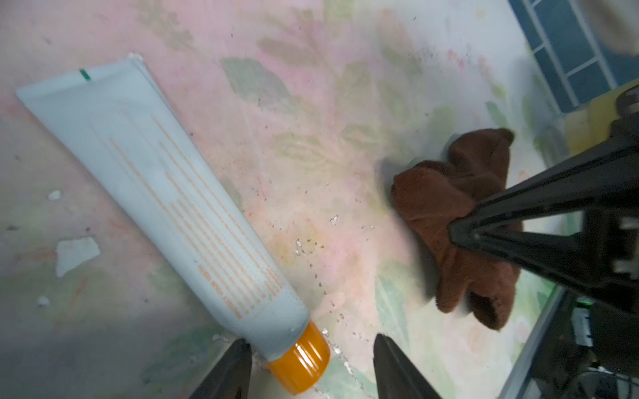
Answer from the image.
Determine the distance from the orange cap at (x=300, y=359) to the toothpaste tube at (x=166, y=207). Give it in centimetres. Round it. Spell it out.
nine centimetres
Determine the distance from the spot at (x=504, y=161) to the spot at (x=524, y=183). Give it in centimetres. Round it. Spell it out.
thirteen centimetres
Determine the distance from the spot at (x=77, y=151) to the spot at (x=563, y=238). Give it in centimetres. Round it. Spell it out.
twenty-two centimetres
